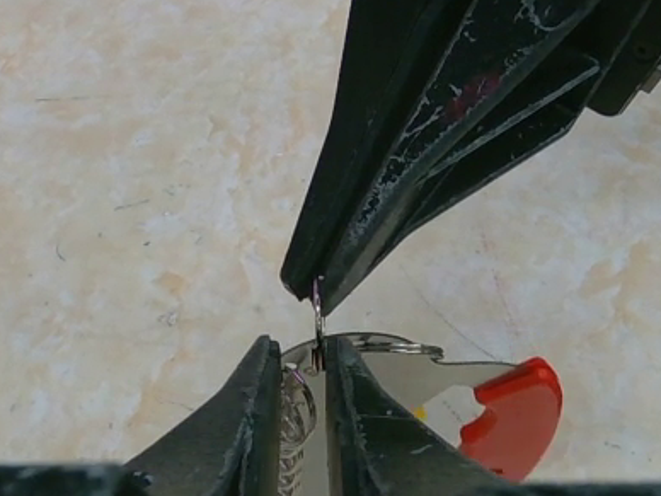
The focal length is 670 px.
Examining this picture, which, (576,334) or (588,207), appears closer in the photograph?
(576,334)

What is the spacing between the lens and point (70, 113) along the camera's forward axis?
510 mm

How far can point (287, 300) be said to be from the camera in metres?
0.370

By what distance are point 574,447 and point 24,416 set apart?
0.276m

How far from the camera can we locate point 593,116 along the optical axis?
0.431 metres

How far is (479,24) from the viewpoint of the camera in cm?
11.0

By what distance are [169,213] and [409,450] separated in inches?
14.29

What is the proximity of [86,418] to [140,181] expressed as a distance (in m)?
0.174

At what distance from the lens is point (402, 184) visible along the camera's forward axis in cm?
12.6

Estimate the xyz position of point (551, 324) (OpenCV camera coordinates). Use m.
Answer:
(0.111, 0.039, 0.340)

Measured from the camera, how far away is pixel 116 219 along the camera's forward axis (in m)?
0.429

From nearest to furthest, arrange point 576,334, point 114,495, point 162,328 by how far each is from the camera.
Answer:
1. point 114,495
2. point 576,334
3. point 162,328

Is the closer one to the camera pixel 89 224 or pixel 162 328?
pixel 162 328

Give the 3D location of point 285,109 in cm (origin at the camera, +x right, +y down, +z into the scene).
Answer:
(-3.3, -9.8, 47.8)

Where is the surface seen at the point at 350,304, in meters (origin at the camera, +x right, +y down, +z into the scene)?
(0.010, 0.031, 0.365)

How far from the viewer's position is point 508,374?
175 mm

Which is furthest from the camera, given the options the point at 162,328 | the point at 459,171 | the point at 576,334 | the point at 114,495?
the point at 162,328

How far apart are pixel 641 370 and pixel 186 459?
0.292 m

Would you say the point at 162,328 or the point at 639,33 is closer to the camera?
the point at 639,33

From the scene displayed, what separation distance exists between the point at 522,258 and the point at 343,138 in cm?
26.4

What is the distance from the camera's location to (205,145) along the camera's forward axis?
465 millimetres

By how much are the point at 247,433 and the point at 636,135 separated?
0.393 meters

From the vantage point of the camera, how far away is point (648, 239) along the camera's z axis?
0.366m
